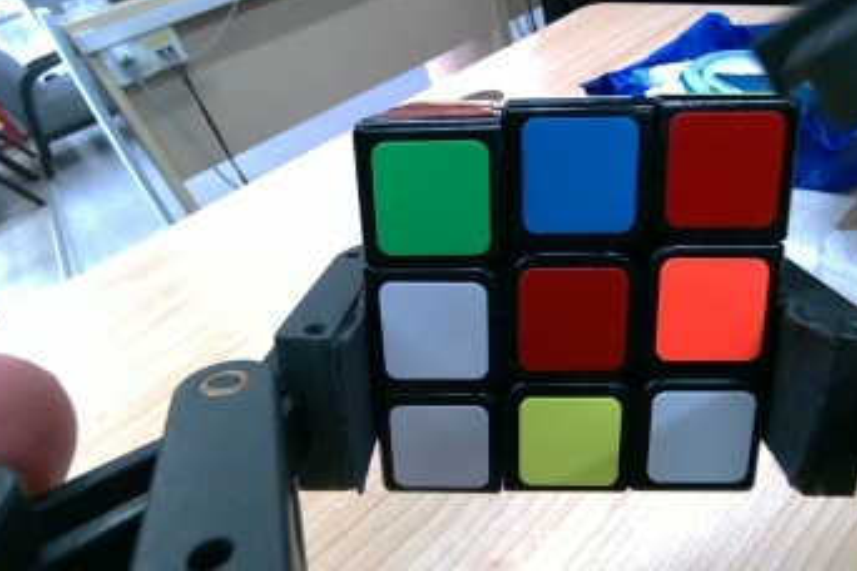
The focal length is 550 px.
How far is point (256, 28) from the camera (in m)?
1.398
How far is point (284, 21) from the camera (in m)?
1.433
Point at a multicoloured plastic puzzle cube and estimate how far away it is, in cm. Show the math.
Location: (575, 219)
Edge pixels: (366, 297), (774, 291)
Span in pixels = √((774 − 366)² + (297 − 291)²) = 408 px
Real span ≈ 6.2 cm
Depth = focal length × real span ÷ span in pixels = 550 × 6.2 ÷ 408 = 8.4 cm
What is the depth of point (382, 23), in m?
1.604
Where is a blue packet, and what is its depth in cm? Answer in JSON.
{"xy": [848, 156], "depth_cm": 25.0}
